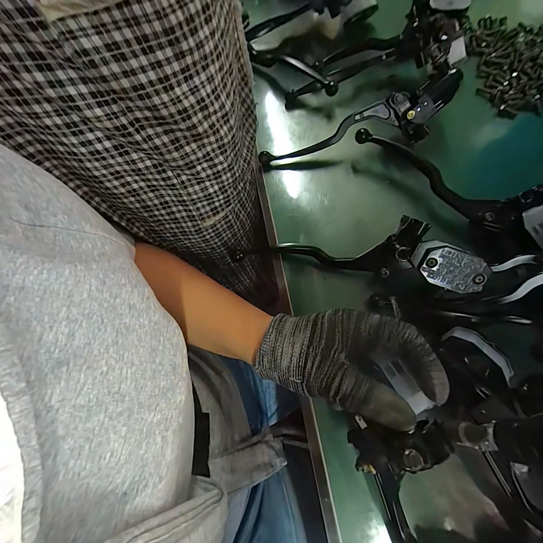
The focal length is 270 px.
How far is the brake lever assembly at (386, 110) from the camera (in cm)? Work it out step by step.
Edges: (262, 165), (459, 87)
Actual size ≈ 26.4 cm
Apparent size = sqrt((459 - 262)^2 + (165 - 87)^2) = 212 px
Distance from the camera = focal length * actual size / apparent size = 270 * 26.4 / 212 = 33.6 cm
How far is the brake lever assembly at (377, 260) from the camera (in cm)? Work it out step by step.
Edges: (237, 252), (484, 287)
Actual size ≈ 26.9 cm
Apparent size = sqrt((484 - 237)^2 + (287 - 252)^2) = 249 px
Distance from the camera = focal length * actual size / apparent size = 270 * 26.9 / 249 = 29.2 cm
